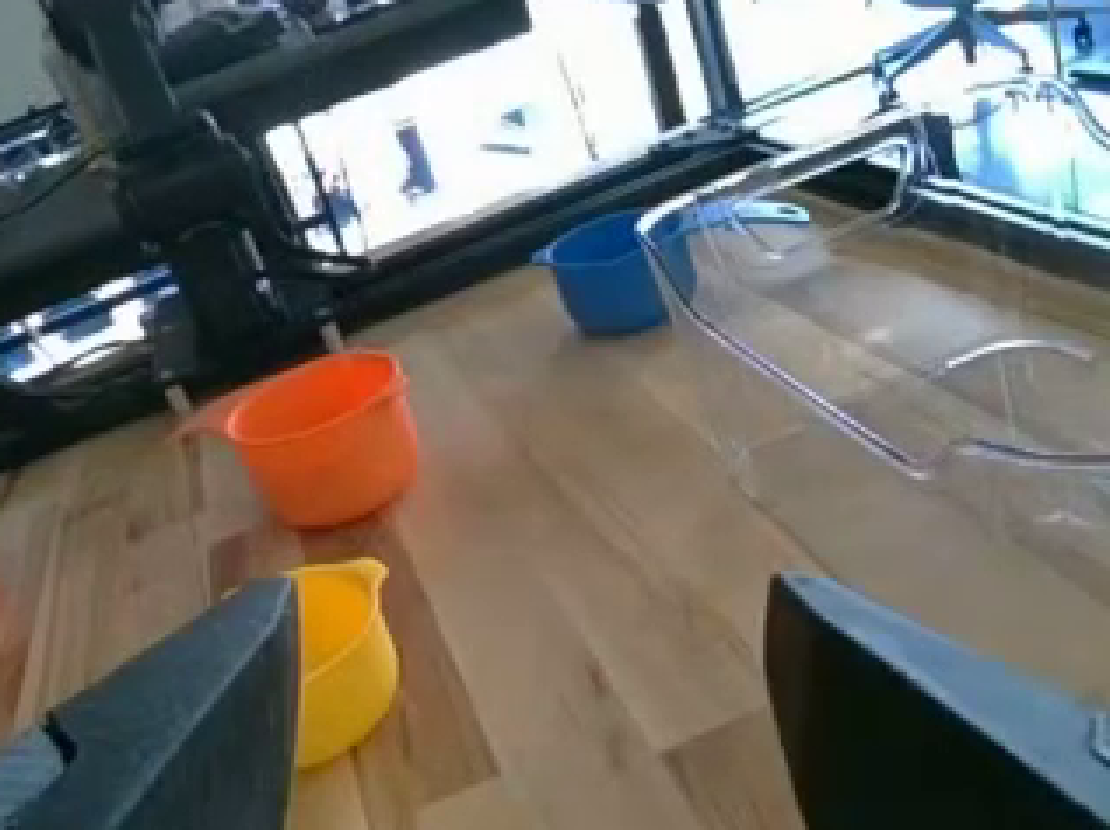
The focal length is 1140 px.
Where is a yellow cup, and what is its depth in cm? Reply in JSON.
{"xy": [351, 663], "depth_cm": 36.7}
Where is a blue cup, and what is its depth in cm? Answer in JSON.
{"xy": [607, 285], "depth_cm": 59.8}
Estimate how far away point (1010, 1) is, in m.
3.49
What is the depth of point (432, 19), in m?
1.13
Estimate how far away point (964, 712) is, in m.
0.07
